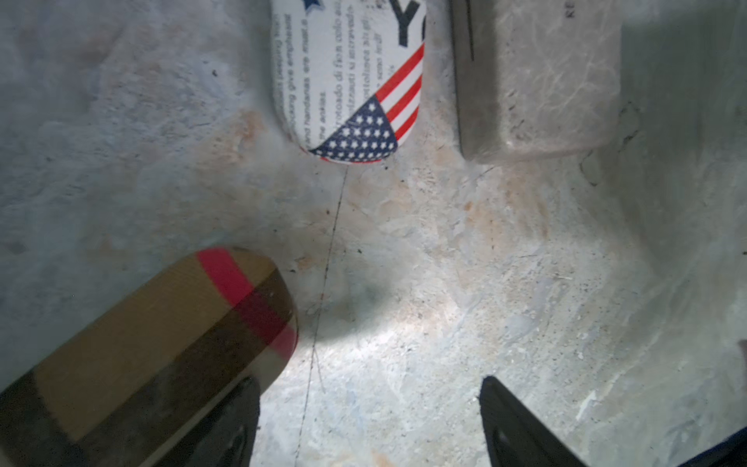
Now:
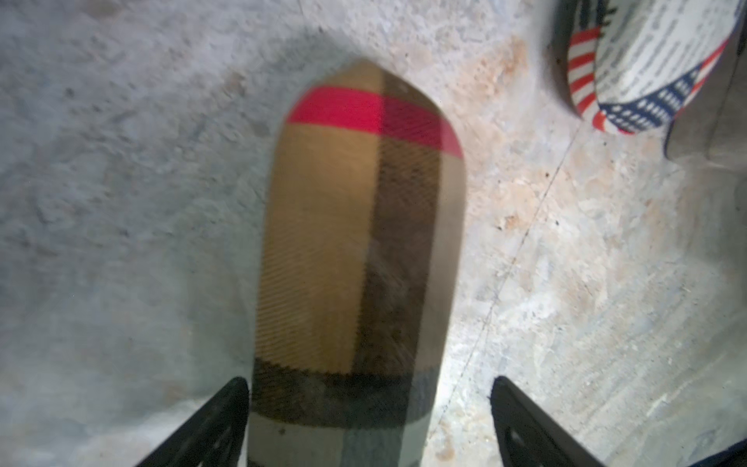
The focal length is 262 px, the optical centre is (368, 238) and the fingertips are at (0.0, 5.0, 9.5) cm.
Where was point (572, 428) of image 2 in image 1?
[475, 450]
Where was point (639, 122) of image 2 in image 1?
[351, 156]
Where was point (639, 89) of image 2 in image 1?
[317, 135]
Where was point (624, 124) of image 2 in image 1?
[346, 159]
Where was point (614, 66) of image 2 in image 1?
[288, 123]
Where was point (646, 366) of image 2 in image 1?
[548, 367]
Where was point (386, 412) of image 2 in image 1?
out of view
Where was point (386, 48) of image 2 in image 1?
[115, 155]
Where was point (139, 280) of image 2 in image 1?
out of view
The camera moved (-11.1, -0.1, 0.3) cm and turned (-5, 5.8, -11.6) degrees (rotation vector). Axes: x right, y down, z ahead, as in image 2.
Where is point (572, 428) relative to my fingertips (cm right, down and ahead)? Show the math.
Match in image 1: (475, 450)
Lens distortion: small
Corrected for the turn = (475, 450) rotated by (5, -5.8, 11.6) degrees = (402, 423)
Parallax in x = 402 − 572 = -170 px
Pixels from centre = 402 − 368 = 34 px
Depth = (focal length × move right − pixels from centre × move ahead) ÷ parallax = (262 × (-11.1) − 34 × 0.3) ÷ (-170) = (-2908.2 − 10.2) ÷ (-170) = -2918.4 ÷ (-170) = 17.2 cm
Right of the camera ≈ 13.5 cm
Down from the camera ≈ 11.7 cm
Offset = (right, down, depth) − fingertips = (13.5, 11.7, 17.2) − (0.0, 5.0, 9.5) = (13.5, 6.7, 7.7) cm
If I closed now, would that point be between the fingertips? no
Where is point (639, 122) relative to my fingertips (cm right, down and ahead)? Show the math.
Match in image 1: (351, 156)
Lens distortion: small
Corrected for the turn = (351, 156) rotated by (5, -5.8, 11.6) degrees = (343, 125)
Parallax in x = 343 − 639 = -296 px
Pixels from centre = 343 − 368 = -25 px
Depth = (focal length × move right − pixels from centre × move ahead) ÷ parallax = (262 × (-11.1) − (-25) × 0.3) ÷ (-296) = (-2908.2 − (-7.5)) ÷ (-296) = -2900.7 ÷ (-296) = 9.8 cm
Right of the camera ≈ 10.2 cm
Down from the camera ≈ -4.1 cm
Offset = (right, down, depth) − fingertips = (10.2, -4.1, 9.8) − (0.0, 5.0, 9.5) = (10.2, -9.1, 0.3) cm
If I closed now, would that point be between the fingertips? no
